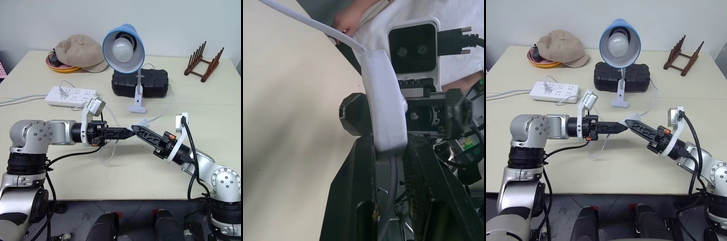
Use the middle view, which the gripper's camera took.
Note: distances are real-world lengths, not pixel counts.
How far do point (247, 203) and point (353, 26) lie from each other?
62.9 centimetres

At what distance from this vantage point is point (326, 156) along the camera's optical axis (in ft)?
0.951

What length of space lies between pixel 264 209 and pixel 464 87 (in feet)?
2.448

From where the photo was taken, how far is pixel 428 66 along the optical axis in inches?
7.22

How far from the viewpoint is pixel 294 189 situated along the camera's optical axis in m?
0.220

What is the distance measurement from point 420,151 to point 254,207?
6.74 inches

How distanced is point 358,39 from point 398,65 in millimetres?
554

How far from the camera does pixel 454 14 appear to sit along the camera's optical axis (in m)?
0.596

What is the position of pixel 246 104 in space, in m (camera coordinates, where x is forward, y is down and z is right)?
(0.231, -0.018, -0.134)

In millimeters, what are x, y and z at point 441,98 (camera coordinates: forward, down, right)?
(151, -17, 60)

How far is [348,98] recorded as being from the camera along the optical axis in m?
0.146

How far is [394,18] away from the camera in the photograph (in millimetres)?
653

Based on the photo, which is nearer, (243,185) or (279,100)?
(243,185)

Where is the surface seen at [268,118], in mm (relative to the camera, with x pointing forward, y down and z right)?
(246, -2, -116)

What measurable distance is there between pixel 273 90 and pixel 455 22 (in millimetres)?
587

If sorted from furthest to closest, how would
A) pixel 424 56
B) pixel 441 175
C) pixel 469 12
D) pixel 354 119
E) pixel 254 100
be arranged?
1. pixel 469 12
2. pixel 254 100
3. pixel 424 56
4. pixel 354 119
5. pixel 441 175

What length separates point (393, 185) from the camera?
0.258ft

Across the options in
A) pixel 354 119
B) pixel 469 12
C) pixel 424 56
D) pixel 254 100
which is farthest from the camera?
pixel 469 12

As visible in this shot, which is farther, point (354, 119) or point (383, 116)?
point (354, 119)

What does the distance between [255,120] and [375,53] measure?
0.189 m

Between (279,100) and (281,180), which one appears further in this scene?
(279,100)

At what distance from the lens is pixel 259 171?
7.86 inches

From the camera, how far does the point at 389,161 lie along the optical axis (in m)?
0.084
